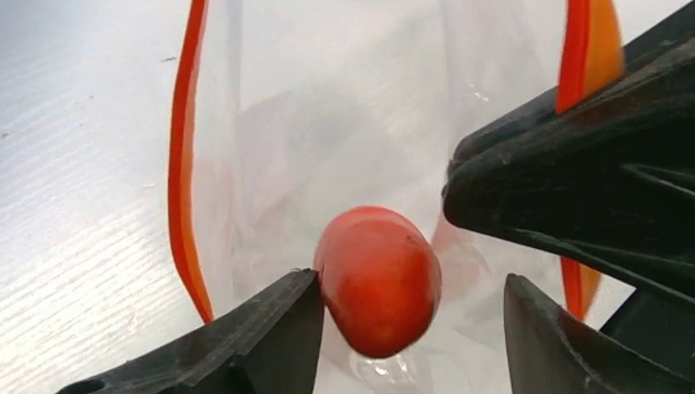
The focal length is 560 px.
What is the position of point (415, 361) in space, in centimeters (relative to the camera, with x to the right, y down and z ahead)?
(4.2, 10.0, 33.4)

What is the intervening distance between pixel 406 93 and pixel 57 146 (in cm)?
20.4

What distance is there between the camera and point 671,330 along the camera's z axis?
396mm

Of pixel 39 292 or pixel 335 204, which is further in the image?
pixel 335 204

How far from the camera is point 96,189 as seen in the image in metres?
0.31

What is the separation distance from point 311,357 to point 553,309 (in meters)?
0.06

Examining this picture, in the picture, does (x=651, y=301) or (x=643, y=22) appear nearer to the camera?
(x=651, y=301)

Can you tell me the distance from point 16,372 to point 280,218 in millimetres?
144

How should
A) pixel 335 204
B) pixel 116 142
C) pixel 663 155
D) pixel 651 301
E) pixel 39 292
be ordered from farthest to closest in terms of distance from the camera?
pixel 651 301
pixel 335 204
pixel 116 142
pixel 39 292
pixel 663 155

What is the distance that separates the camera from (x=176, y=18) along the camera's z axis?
13.61 inches

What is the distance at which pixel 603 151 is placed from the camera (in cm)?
9.5

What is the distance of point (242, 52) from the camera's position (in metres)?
0.35

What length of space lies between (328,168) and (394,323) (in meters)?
0.23

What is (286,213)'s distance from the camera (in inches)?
13.15

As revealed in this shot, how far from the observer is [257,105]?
0.35 m

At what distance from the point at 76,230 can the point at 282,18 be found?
173 millimetres

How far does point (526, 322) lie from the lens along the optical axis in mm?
110

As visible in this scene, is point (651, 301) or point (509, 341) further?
point (651, 301)

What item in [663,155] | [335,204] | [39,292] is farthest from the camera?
[335,204]

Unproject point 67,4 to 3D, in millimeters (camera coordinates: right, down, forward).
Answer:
(-149, -103, 330)

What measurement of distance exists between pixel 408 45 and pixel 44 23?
0.695ft

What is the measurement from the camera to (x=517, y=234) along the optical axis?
11.3 cm

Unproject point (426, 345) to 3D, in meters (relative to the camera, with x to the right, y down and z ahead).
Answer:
(0.049, 0.091, 0.338)
